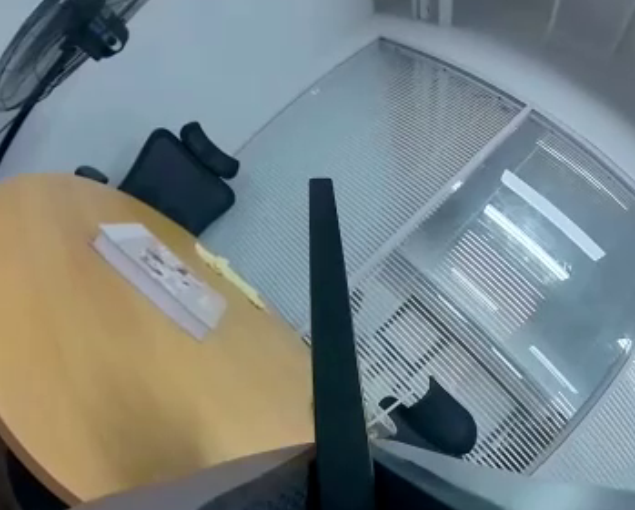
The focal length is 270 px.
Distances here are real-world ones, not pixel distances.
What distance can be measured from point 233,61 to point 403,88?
3.131 ft

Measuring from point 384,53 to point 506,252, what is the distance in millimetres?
1505

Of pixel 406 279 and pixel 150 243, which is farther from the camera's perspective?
pixel 406 279

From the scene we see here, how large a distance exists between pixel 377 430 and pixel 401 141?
130.7 centimetres

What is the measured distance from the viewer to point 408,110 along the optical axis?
55.35 inches

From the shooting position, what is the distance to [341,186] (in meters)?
1.343

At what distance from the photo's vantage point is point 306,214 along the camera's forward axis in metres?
1.344

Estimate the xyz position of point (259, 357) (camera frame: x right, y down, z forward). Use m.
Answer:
(-0.141, 0.239, 0.613)

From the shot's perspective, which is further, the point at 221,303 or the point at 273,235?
the point at 273,235

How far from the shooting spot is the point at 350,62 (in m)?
1.695

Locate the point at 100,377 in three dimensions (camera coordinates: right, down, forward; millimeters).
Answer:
(-242, 124, 242)

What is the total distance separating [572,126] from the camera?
1.085 m

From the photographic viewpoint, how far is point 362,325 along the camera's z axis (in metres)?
1.095

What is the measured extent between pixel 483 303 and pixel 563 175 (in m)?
0.787

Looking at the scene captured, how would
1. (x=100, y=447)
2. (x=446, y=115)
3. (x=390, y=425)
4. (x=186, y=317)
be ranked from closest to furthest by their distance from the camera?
(x=100, y=447) < (x=186, y=317) < (x=390, y=425) < (x=446, y=115)

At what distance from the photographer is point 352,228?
1.241m

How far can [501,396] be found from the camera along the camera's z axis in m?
0.828

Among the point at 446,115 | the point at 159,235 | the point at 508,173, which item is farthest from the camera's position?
the point at 446,115

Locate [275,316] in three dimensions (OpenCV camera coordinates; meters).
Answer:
(-0.164, 0.232, 1.038)

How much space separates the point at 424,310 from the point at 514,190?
0.712m

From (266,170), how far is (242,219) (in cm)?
31.2

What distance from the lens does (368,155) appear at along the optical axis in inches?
53.70

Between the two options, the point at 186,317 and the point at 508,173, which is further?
the point at 508,173
